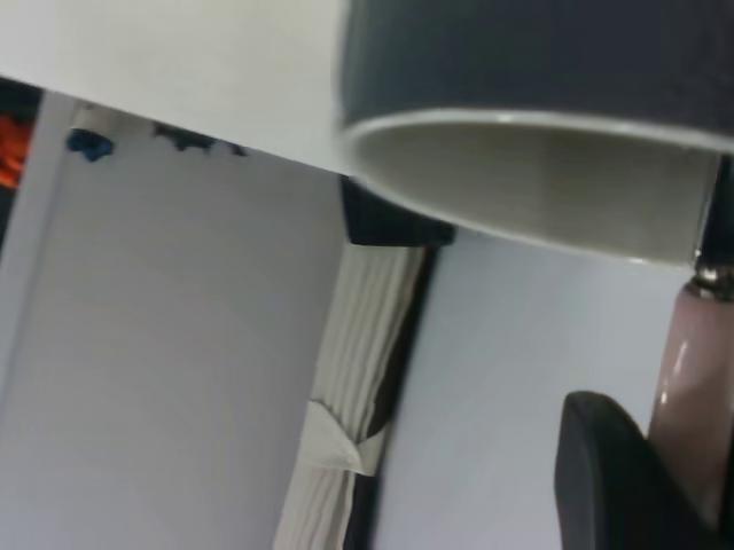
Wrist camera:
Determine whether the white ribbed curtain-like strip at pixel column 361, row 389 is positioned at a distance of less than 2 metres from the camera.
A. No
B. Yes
B. Yes
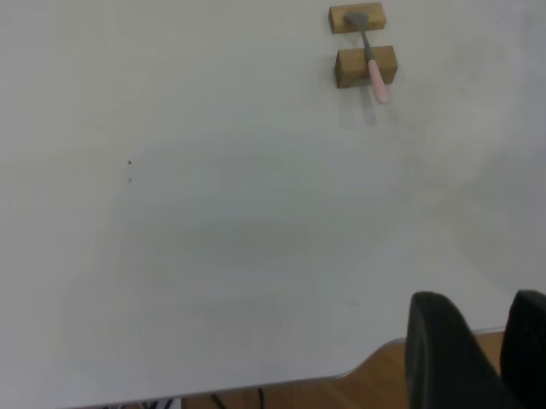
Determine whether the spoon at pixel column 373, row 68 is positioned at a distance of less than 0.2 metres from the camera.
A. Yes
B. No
B. No
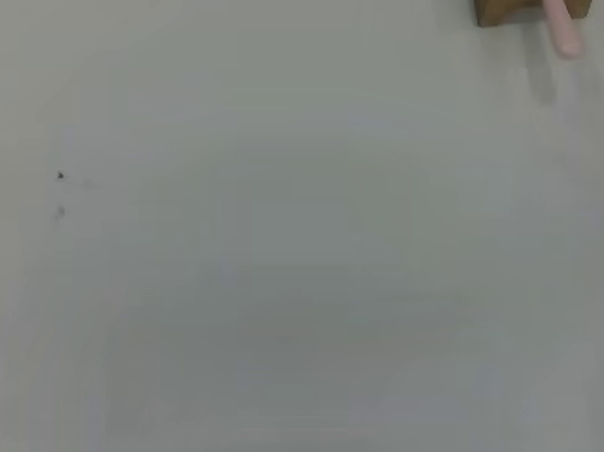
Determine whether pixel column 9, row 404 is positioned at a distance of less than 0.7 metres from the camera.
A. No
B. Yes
B. Yes
